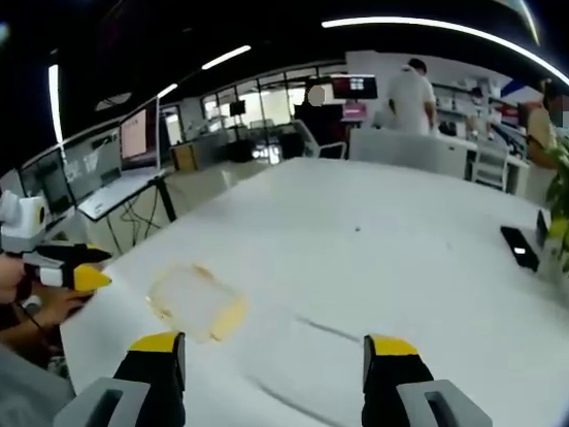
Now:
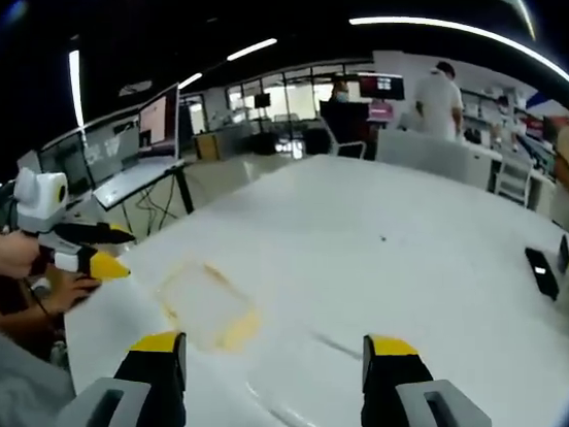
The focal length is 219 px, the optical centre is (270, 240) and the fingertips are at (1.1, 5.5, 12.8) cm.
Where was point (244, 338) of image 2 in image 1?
[235, 328]
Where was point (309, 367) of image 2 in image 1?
[299, 348]
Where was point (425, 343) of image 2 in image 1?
[409, 327]
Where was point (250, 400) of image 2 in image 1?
[245, 382]
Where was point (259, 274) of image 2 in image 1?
[244, 270]
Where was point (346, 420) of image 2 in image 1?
[341, 392]
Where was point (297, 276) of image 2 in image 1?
[280, 270]
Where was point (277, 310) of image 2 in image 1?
[264, 301]
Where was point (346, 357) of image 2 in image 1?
[333, 336]
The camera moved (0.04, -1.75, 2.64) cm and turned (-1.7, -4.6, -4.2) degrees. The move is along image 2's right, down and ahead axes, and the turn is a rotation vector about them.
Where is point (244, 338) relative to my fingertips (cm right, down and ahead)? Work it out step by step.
In image 1: (235, 328)
Lens distortion: too large to triangulate
Depth ≈ 25.9 cm
Right of the camera ≈ -3.3 cm
Down from the camera ≈ 12.5 cm
Offset = (right, down, depth) - fingertips = (-3.3, 12.5, 25.9) - (1.1, 5.5, 12.8) = (-4.4, 7.0, 13.1) cm
Would closing now pinch that exact spot? no
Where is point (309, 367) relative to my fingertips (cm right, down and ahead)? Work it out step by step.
In image 1: (299, 348)
Lens distortion: too large to triangulate
Depth ≈ 21.4 cm
Right of the camera ≈ 4.4 cm
Down from the camera ≈ 14.3 cm
Offset = (right, down, depth) - fingertips = (4.4, 14.3, 21.4) - (1.1, 5.5, 12.8) = (3.3, 8.8, 8.6) cm
Would closing now pinch that exact spot? no
